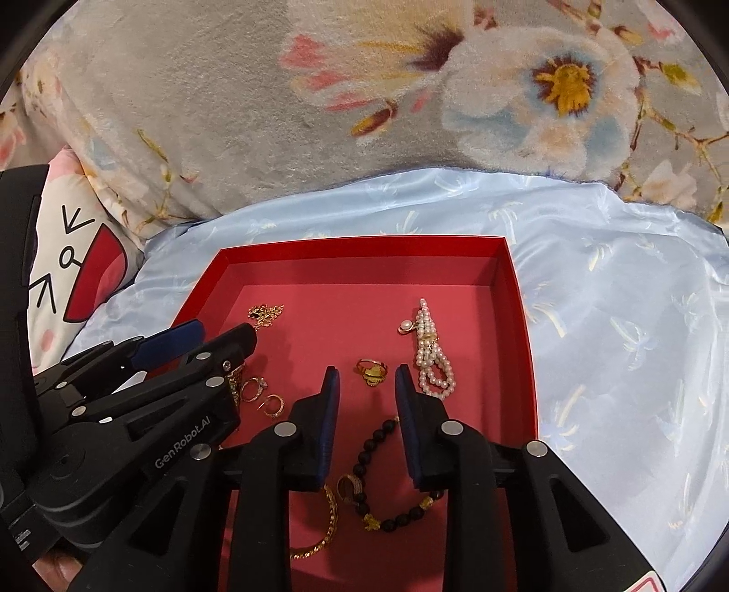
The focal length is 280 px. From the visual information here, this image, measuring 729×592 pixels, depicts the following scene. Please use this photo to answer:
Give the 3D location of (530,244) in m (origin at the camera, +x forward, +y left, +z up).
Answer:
(0.201, -0.135, 0.051)

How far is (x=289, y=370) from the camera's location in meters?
0.196

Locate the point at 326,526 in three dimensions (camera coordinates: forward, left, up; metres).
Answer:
(0.123, 0.023, -0.125)

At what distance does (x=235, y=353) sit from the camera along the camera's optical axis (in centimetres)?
12.7

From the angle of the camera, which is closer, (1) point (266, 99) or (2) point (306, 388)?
(2) point (306, 388)

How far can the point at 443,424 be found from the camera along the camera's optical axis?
3.05 inches

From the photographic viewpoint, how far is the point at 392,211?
0.265 meters

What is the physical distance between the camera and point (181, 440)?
60 mm

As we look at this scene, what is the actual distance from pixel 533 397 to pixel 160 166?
468 millimetres

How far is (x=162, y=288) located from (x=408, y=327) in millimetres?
296

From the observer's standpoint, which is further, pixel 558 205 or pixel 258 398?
pixel 558 205

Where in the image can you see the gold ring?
(373,371)

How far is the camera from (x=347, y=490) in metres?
0.136

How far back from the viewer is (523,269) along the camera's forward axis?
0.196 meters

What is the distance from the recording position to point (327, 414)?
0.285ft

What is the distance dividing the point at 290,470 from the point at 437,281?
0.593ft

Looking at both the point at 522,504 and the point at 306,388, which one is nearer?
the point at 522,504

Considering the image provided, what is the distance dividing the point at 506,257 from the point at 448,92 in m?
0.166
